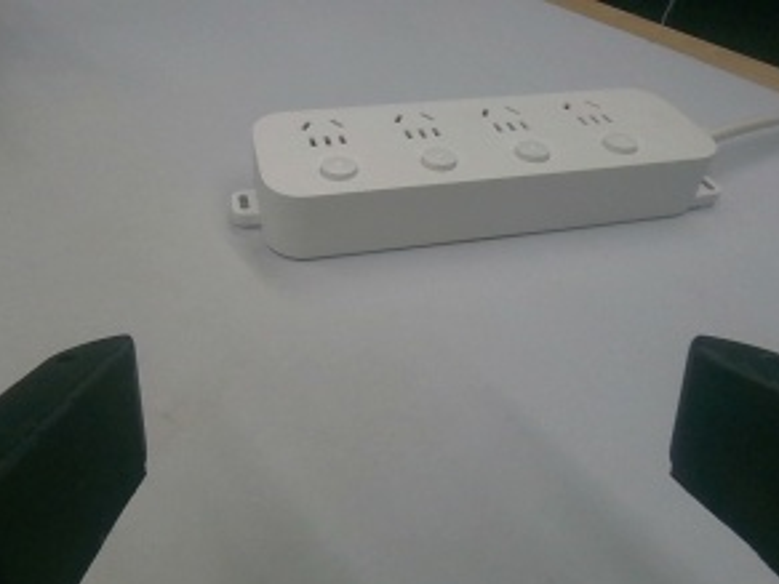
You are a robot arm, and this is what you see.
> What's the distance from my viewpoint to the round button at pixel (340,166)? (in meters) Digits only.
0.228
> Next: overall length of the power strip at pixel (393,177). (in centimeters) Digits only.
19.2
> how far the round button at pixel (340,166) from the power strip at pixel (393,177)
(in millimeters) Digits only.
21
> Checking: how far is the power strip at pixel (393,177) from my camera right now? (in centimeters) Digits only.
22.6
